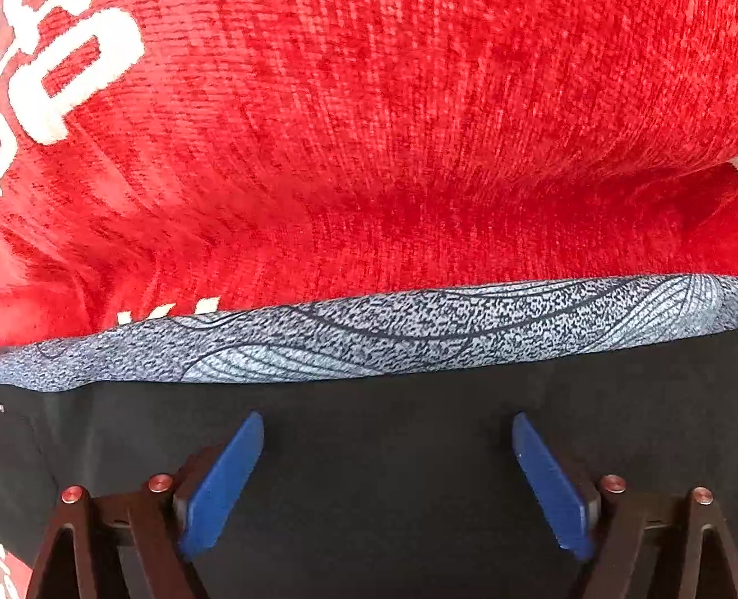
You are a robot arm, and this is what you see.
Input: At what distance from the camera does point 423,205 appear? No need to be exact.
Output: ~152mm.
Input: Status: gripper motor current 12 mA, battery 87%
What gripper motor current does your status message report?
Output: The gripper motor current is reported as 12 mA.
Input: checking depth order, point 425,74 or point 323,187 nearer the camera?
Output: Point 425,74.
Input: Where along the depth axis is the point @ 383,472, counting from the camera? No need to be exact.
Output: ~116mm.
Input: Relative to the camera, is point 345,70 farther off than point 347,286?
Output: No.
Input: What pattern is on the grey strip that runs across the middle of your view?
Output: It has dark, curving, wave-like lines over a speckled grey background.
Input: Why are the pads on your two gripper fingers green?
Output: The pads on my gripper fingers aren't green; they are blue.
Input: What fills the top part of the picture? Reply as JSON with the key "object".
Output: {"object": "red plush fabric with white markings"}
